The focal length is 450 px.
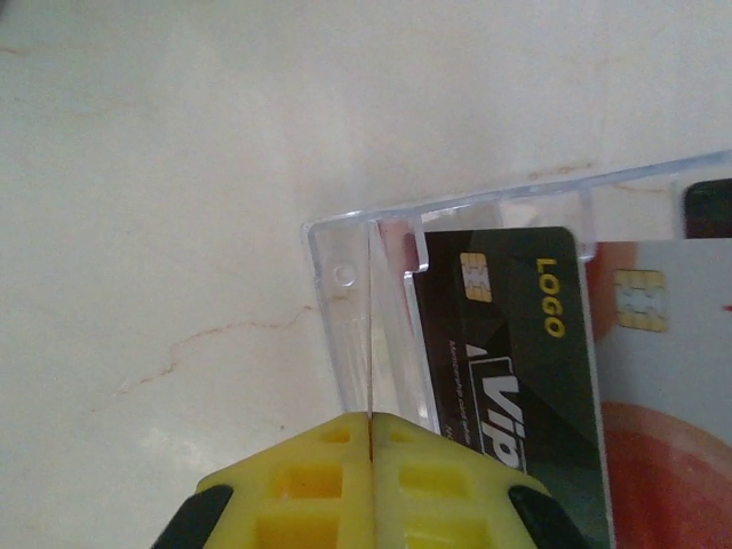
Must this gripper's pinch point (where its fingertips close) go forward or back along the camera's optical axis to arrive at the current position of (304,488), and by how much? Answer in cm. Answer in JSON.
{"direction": "back", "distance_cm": 2.0}

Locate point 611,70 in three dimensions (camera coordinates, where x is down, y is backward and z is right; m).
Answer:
(-0.064, -0.140, 0.078)

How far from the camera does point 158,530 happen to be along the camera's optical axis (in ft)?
0.532

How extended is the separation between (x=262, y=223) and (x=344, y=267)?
3.0cm

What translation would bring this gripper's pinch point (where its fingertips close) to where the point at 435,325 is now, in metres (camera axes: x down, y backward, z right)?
(-0.020, -0.025, 0.017)

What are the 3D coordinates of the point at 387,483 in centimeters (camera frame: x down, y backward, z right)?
(3.0, -6.5, 0.3)

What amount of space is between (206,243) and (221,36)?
0.063 metres

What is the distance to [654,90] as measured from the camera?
141 millimetres

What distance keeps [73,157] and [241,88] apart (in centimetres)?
5.7

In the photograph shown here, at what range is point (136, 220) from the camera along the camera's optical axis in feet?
0.471

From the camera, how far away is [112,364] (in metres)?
0.151

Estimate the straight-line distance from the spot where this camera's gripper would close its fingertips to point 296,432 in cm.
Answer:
7.1

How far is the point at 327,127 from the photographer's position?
141 millimetres

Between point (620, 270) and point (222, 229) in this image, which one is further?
point (222, 229)

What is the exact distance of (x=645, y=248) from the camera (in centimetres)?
7.7

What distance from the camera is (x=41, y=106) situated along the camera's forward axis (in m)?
0.137

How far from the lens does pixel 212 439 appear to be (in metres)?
0.157

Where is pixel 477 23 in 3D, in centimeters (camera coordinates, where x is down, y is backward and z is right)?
(-7.7, -13.7, 3.5)

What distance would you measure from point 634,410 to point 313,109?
116 millimetres

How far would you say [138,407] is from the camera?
15.4 centimetres

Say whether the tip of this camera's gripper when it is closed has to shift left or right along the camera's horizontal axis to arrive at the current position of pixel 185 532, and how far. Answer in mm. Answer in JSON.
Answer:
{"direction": "left", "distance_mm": 23}

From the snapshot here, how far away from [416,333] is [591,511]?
2.96 inches

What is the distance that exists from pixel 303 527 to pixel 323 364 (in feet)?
0.307

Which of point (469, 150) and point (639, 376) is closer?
point (639, 376)

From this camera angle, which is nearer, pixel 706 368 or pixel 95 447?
pixel 706 368
